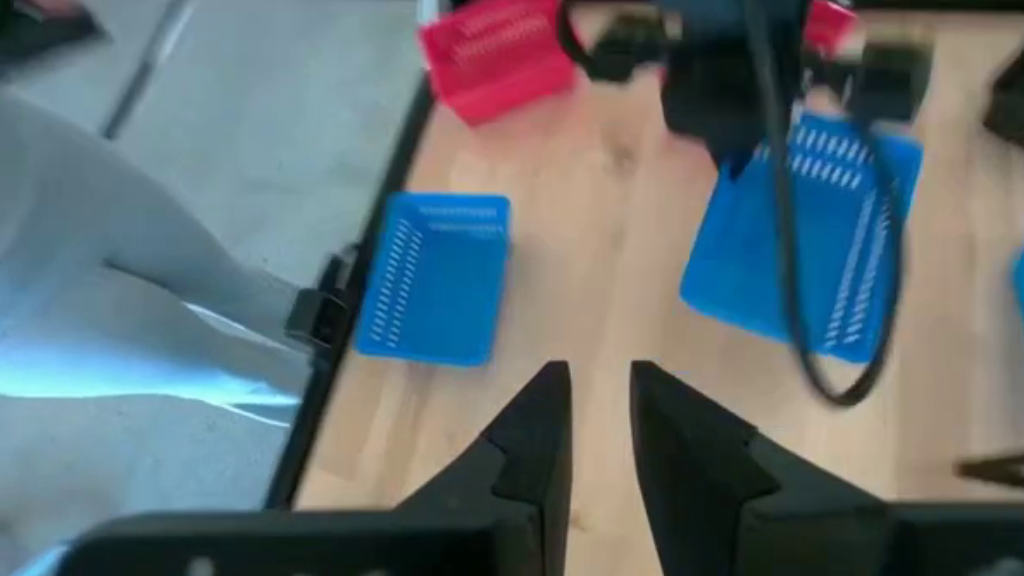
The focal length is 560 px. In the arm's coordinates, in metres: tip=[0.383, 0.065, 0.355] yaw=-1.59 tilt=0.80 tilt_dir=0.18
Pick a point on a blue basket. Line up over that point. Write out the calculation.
Blue basket: at (426, 321)
Where the gripper would land: (657, 504)
Offset right in the image: about -0.202 m
Offset up in the image: about 0.161 m
Image right, in the arm's axes = (cos(yaw), sin(yaw)) = (cos(-1.59), sin(-1.59)) = (-0.019, -1.000)
Image up, in the arm's axes = (-sin(yaw), cos(yaw)) = (1.000, -0.019)
Move = offset right * image right + offset up * image up = -0.202 * (-0.019, -1.000) + 0.161 * (1.000, -0.019) = (0.165, 0.199) m
Target = tip + move = (0.383, 0.065) + (0.165, 0.199) = (0.548, 0.264) m
Distance to move = sqrt(0.165^2 + 0.199^2) = 0.259 m
Lined up to begin with (within 0.02 m)? 0.259 >= 0.02, so no
